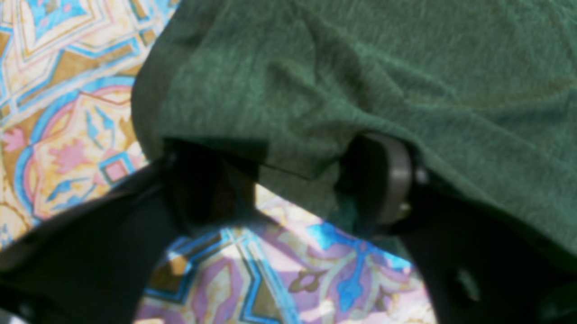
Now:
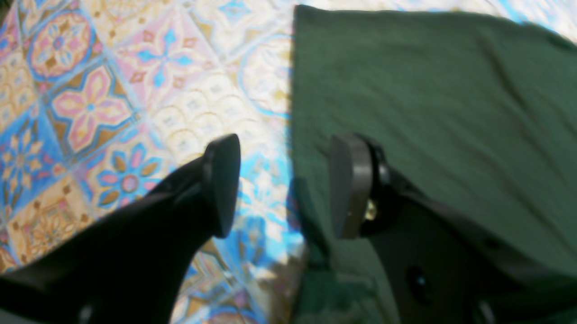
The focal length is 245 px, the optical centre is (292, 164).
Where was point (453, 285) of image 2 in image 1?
on the gripper
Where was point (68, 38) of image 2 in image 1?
out of view
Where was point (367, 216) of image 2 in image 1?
on the gripper
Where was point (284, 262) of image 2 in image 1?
out of view
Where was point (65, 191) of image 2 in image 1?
out of view
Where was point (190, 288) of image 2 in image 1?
out of view
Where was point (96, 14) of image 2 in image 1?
out of view
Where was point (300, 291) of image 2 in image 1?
out of view
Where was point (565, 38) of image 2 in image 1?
out of view
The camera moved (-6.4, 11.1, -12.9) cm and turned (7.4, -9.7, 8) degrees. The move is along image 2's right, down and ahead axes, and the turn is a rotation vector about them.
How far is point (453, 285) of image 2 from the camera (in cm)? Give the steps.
Match in image 1: it moves with the camera, so can't triangulate
Depth: about 5.8 cm
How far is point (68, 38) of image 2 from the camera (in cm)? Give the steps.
Match in image 1: out of view, so can't triangulate
Depth: about 26.9 cm
